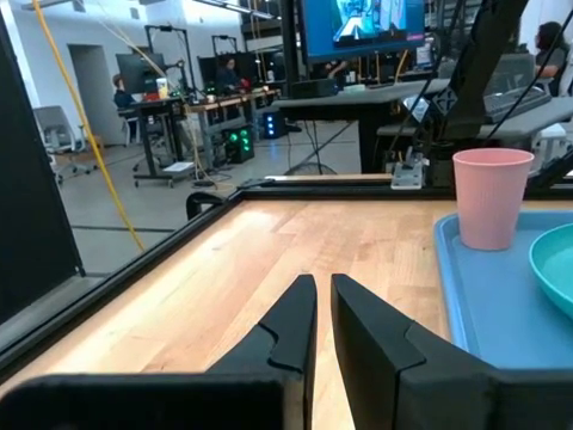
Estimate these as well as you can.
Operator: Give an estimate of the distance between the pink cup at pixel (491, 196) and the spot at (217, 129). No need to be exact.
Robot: Looks like 187 in.
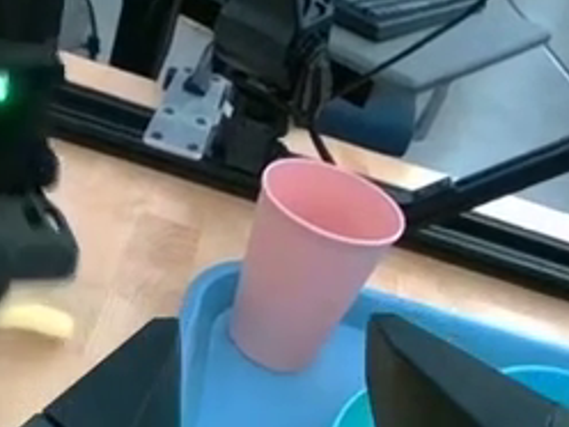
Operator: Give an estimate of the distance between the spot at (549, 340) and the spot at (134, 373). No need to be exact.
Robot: Looks like 22 in.
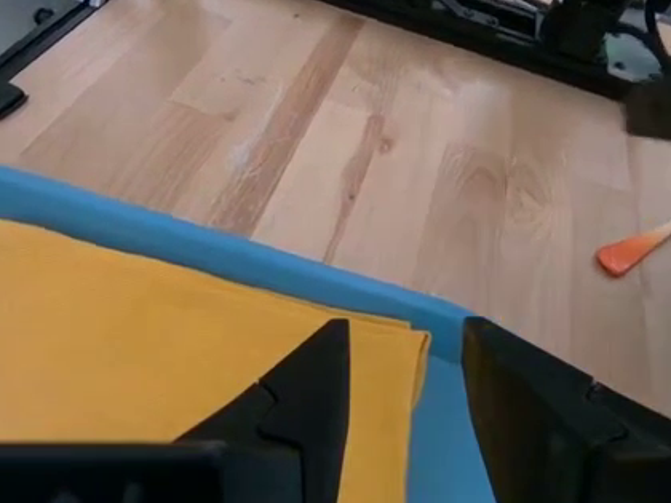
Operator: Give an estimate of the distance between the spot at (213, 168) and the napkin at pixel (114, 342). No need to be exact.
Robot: Looks like 5 in.
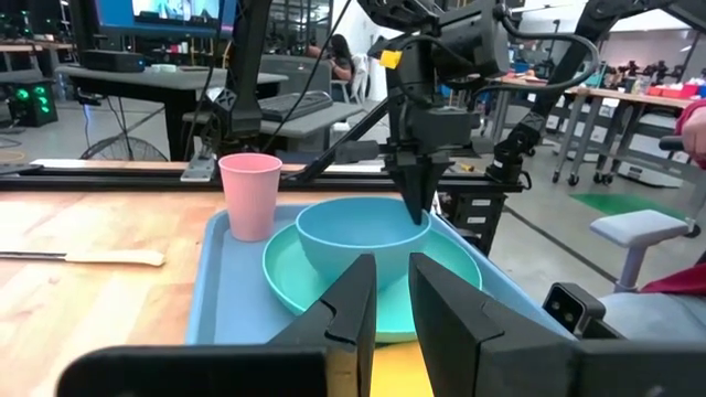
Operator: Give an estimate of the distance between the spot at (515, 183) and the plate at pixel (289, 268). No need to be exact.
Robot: Looks like 24 in.
